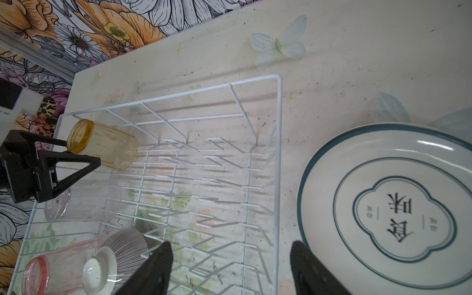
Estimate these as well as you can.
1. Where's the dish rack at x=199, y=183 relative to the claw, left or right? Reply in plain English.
It's left for the dish rack.
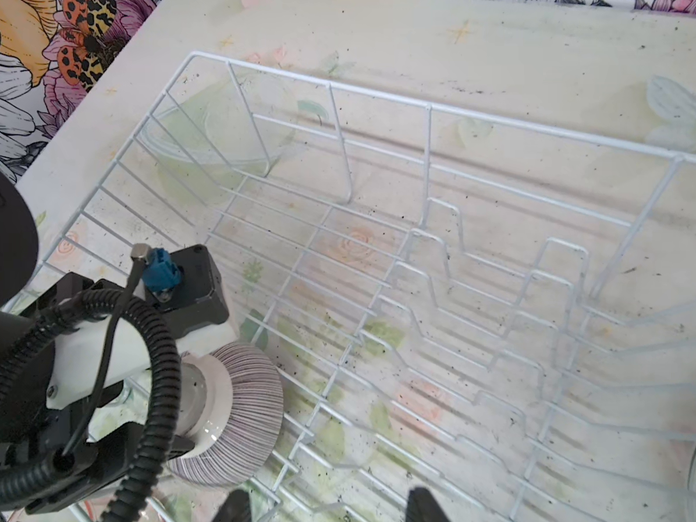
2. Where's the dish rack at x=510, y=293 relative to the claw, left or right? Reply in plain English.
It's right for the dish rack.
